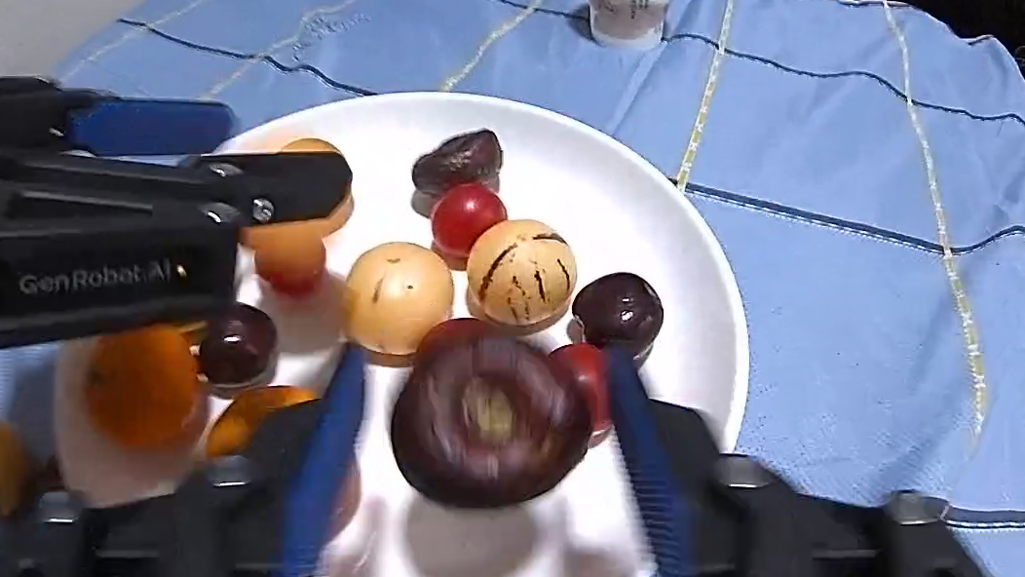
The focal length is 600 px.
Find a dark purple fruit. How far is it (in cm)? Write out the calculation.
Location: (618, 308)
Endpoints: (579, 292), (658, 332)
Size in the image = sqrt((658 - 579)**2 + (332 - 292)**2) = 89 px
Real size ~ 3.2 cm
Depth = focal length * real size / size in the image = 600 * 3.2 / 89 = 21.6 cm
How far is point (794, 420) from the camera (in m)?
0.197
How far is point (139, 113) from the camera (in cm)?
16.2
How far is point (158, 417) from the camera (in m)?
0.168
